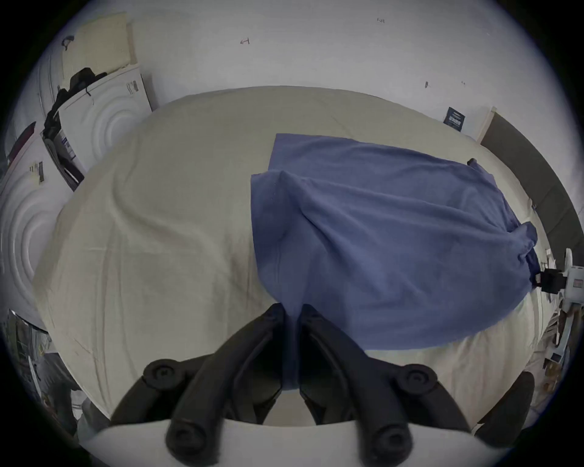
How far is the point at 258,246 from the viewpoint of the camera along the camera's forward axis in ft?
0.508

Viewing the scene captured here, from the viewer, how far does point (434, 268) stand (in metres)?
0.140

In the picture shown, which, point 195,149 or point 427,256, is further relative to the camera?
point 195,149

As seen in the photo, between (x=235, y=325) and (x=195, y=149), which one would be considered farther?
(x=195, y=149)

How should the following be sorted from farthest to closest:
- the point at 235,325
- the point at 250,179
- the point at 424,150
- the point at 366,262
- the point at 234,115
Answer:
the point at 234,115, the point at 424,150, the point at 250,179, the point at 366,262, the point at 235,325

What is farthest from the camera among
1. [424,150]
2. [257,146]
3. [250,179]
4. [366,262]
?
[424,150]

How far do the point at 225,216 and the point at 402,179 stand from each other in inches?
9.51

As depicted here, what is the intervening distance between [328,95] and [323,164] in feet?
1.829

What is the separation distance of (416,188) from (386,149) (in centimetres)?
8.8

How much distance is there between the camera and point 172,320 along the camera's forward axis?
0.117 meters

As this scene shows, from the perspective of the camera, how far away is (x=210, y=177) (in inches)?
8.18

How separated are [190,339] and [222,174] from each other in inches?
7.70

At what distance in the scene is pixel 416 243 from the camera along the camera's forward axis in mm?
156

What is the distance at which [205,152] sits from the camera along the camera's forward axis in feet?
0.809

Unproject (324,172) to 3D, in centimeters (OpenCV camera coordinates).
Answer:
(4.1, -8.0, 21.1)

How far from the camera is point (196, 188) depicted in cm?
19.7

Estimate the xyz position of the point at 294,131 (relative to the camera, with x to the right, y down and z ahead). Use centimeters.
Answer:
(0.4, -19.3, 28.6)

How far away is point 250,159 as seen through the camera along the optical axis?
9.01 inches

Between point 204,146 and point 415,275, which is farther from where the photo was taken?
point 204,146

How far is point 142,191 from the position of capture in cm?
19.8

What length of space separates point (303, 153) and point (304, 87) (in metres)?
0.738

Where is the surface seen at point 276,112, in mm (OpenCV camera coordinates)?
(-39, -299, 355)

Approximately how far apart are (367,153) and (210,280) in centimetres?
27.1
